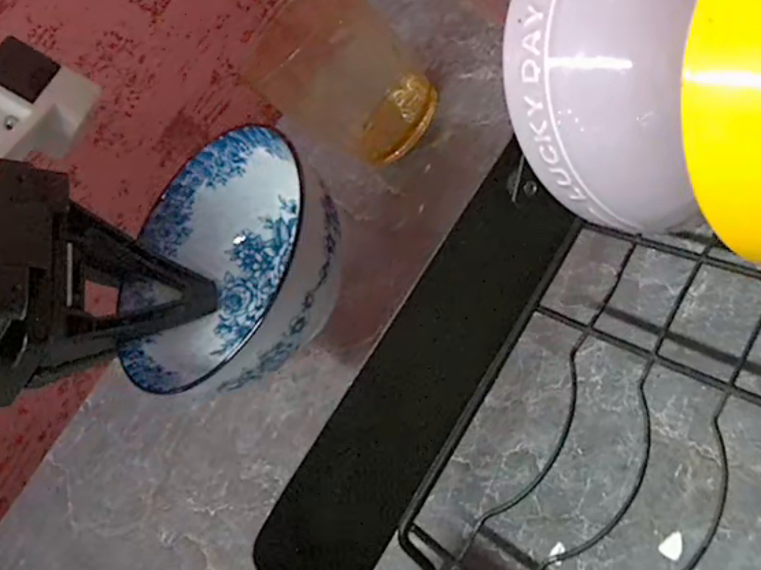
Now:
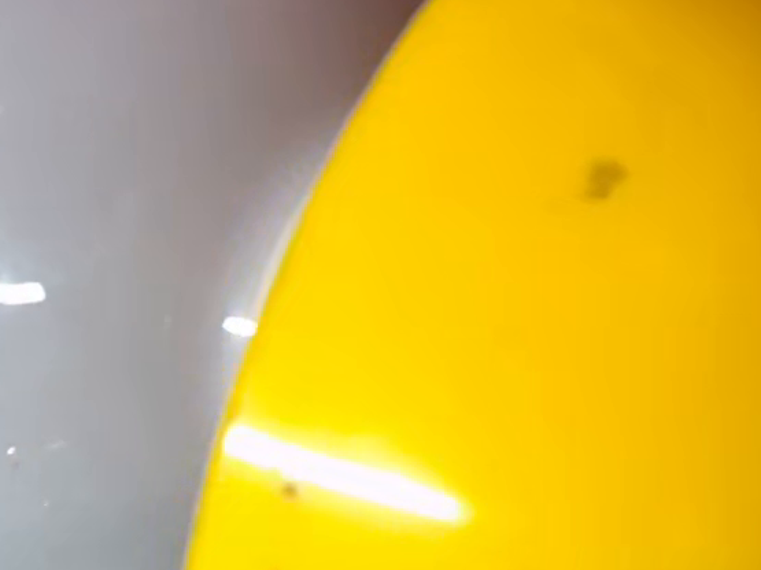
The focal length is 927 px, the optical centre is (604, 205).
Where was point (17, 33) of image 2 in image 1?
out of view
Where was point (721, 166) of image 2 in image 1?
out of view
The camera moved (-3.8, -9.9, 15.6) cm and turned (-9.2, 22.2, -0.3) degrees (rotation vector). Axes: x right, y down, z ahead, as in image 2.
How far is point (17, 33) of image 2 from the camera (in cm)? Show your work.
Match in image 1: out of view, so can't triangulate
Depth ≈ 9.0 cm
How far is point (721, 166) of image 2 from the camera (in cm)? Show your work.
Match in image 1: out of view, so can't triangulate
Depth ≈ 6.6 cm
